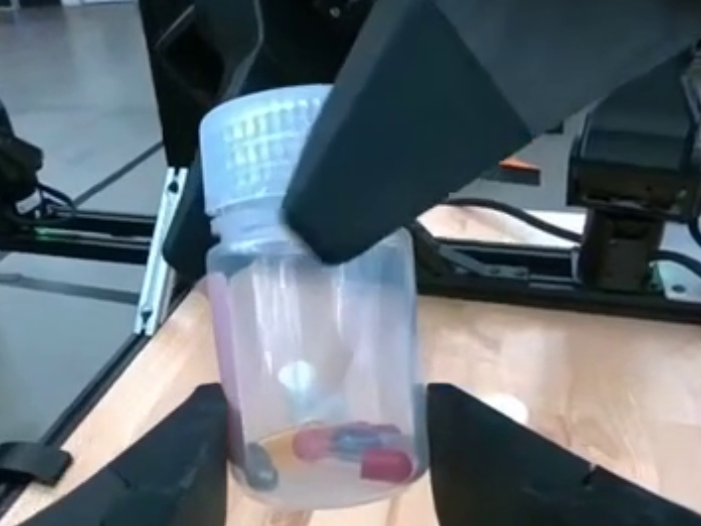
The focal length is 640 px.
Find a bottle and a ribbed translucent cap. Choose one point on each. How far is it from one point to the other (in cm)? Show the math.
Bottle: pixel (312, 318), depth ≈ 9.0 cm
Ribbed translucent cap: pixel (255, 128), depth ≈ 9.5 cm
Gap in the image plane ≈ 2.9 cm
Depth gap = 9.5 − 9.0 = 0.5 cm
Straight-line distance = √(gap in the image plane² + depth gap²) = √(2.9² + 0.5²) = 2.9 cm
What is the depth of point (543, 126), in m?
0.09
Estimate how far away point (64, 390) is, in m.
1.80
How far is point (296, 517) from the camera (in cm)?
37.4
